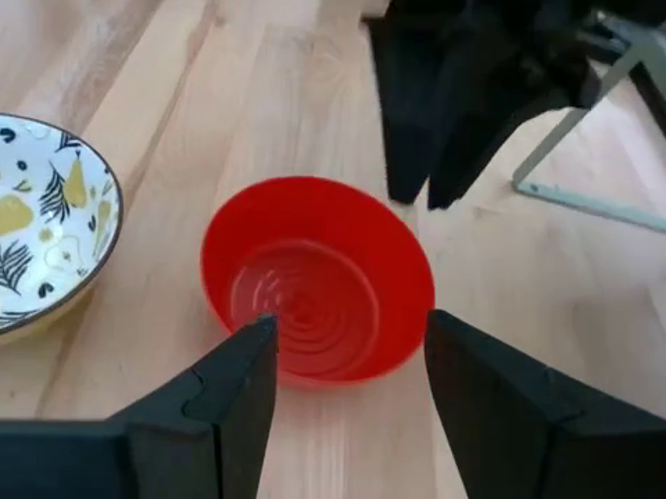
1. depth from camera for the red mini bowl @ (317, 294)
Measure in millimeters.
approx. 258 mm
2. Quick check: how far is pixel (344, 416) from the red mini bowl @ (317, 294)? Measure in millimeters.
approx. 68 mm
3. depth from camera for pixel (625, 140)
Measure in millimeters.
approx. 481 mm
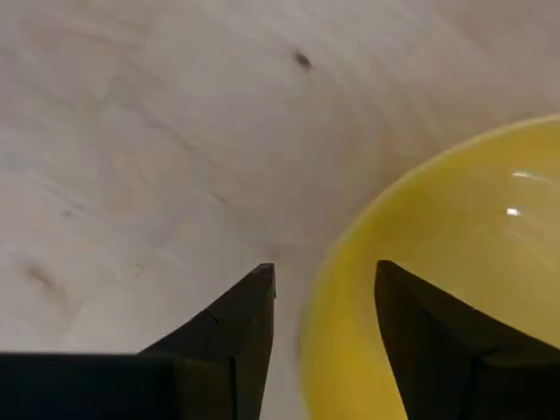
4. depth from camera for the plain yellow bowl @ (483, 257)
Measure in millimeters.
approx. 124 mm
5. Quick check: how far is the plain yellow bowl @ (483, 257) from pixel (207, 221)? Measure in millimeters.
approx. 95 mm
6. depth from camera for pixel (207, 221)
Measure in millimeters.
approx. 134 mm
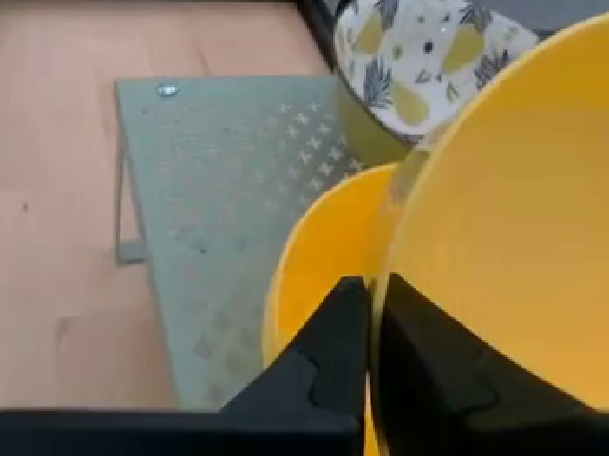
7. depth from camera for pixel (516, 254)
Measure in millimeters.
approx. 140 mm
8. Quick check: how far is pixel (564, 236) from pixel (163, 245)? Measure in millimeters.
approx. 135 mm
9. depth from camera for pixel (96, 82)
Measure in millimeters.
approx. 434 mm
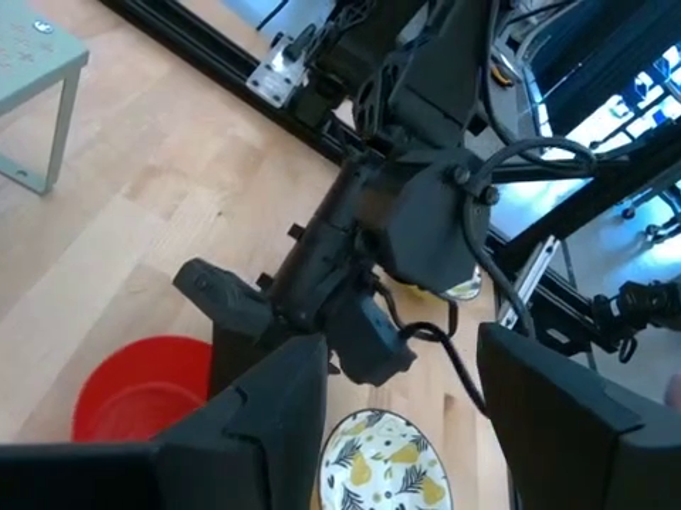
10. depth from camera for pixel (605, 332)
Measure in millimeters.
approx. 753 mm
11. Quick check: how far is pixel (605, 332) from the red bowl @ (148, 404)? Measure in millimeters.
approx. 726 mm
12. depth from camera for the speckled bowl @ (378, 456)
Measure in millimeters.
approx. 371 mm
